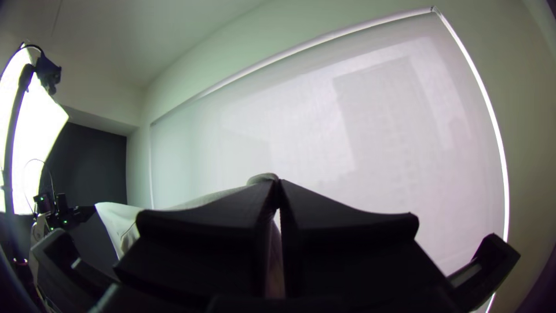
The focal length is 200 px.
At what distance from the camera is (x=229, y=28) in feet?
3.32

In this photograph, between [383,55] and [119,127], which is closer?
[383,55]

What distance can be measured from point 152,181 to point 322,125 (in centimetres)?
117.8

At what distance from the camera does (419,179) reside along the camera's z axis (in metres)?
0.51

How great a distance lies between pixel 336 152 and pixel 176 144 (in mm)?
890

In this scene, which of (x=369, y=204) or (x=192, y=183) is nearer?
(x=369, y=204)

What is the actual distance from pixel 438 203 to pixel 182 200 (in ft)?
3.82

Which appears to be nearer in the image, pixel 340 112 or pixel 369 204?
pixel 369 204

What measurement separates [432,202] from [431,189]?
0.04 meters

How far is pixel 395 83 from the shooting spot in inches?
23.20

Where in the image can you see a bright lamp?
(40,122)

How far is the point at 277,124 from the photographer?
30.46 inches

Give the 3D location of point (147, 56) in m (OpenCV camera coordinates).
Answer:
(-0.932, -0.548, 1.141)

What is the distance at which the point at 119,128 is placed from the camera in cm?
137.1

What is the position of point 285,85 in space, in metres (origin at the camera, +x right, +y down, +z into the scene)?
(0.035, -0.188, 0.788)

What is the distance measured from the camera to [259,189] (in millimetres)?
83

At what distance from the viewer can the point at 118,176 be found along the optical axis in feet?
4.54

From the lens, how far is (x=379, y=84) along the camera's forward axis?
617mm
